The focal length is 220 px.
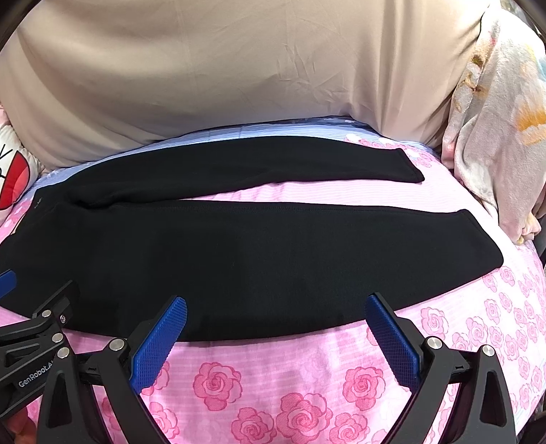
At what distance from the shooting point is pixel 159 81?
1.064ft

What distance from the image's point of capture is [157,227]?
255 millimetres

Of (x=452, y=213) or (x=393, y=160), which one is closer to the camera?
(x=452, y=213)

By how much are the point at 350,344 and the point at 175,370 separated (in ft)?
0.494

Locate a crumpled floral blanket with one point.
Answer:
[502,130]

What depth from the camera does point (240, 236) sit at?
0.248 metres

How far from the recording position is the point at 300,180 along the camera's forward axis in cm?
33.3

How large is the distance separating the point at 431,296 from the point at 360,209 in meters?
0.146

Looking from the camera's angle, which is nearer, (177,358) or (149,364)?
(149,364)

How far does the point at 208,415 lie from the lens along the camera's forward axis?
4.48 inches

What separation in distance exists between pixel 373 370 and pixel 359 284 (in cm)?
8.8

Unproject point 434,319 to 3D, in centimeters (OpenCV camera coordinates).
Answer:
(16.8, 9.9, 16.9)

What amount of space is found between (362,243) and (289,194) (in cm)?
11.9

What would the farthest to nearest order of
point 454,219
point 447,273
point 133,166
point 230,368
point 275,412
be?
point 133,166
point 454,219
point 447,273
point 230,368
point 275,412

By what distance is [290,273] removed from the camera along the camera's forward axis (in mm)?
215

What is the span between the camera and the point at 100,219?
0.854ft

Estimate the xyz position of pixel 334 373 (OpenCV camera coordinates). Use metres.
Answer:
(0.049, 0.121, 0.144)

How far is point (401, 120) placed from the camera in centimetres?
44.9
